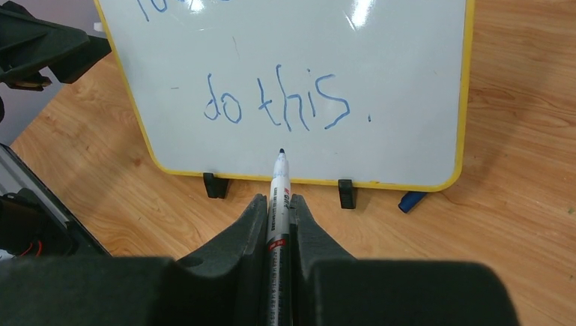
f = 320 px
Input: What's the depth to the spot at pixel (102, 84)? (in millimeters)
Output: 618 millimeters
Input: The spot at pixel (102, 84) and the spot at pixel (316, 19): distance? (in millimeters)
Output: 526 millimeters
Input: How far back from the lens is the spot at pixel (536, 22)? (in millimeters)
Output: 348 millimeters
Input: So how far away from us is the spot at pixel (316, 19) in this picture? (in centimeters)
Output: 25.3 centimeters
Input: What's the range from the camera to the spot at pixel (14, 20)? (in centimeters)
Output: 30.6 centimeters
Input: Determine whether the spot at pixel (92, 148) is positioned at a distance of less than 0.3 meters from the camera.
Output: no
